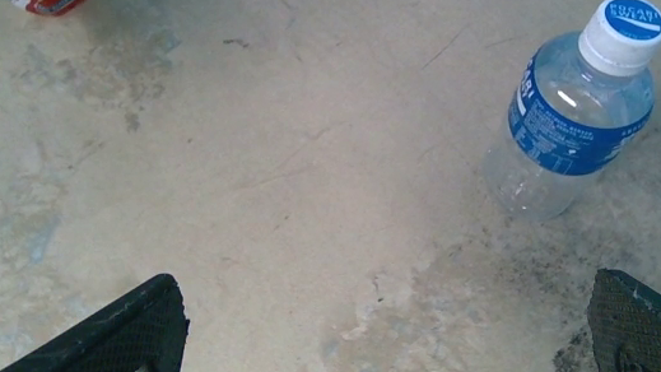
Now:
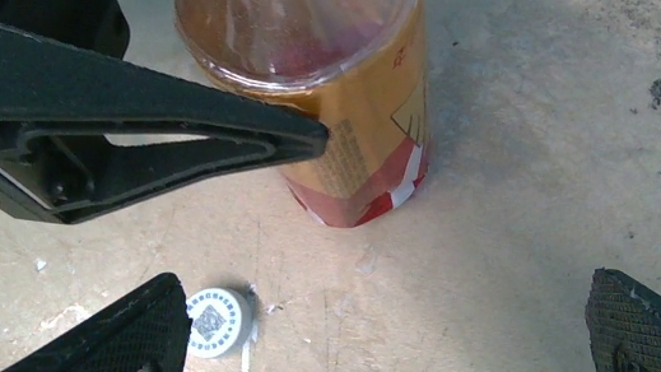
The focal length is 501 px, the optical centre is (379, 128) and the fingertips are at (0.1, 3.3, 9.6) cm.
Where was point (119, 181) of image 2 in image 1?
out of view
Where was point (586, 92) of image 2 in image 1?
[495, 359]
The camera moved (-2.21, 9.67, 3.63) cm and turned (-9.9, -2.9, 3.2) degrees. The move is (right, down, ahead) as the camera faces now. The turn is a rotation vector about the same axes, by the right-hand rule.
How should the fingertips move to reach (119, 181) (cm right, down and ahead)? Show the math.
In image 1: out of view, so can't triangulate
Estimated depth ≈ 13.3 cm
Right of the camera = (x - centre x) · depth / focal length = (119 - 379) · 13.3 / 501 = -6.9 cm
Down from the camera = (y - centre y) · depth / focal length = (181 - 128) · 13.3 / 501 = 1.4 cm
From the fingertips = (right, down, depth) - fingertips = (-6.9, 1.4, 13.3) - (0.1, 3.3, 9.6) = (-7.0, -1.9, 3.7) cm
Between the fingers? no
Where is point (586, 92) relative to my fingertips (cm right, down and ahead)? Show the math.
In image 1: (495, 359)
Lens distortion: small
Without the rotation = (495, 359) rotated by (9.9, 2.9, -3.2) degrees = (524, 256)
Shift in y = 256 - 92 = 164 px
Pixels from centre = 256 - 128 = 128 px
Depth = (focal length · move down - pixels from centre · move ahead) / shift = (501 · 9.67 - 128 · 3.63) / 164 = (4844.67 - 464.64) / 164 = 4380.03 / 164 = 26.7 cm
Right of the camera = (x - centre x) · depth / focal length = (586 - 379) · 26.7 / 501 = 11.0 cm
Down from the camera = (y - centre y) · depth / focal length = (92 - 128) · 26.7 / 501 = -1.9 cm
From the fingertips = (right, down, depth) - fingertips = (11.0, -1.9, 26.7) - (0.1, 3.3, 9.6) = (10.9, -5.2, 17.1) cm
Between the fingers? no
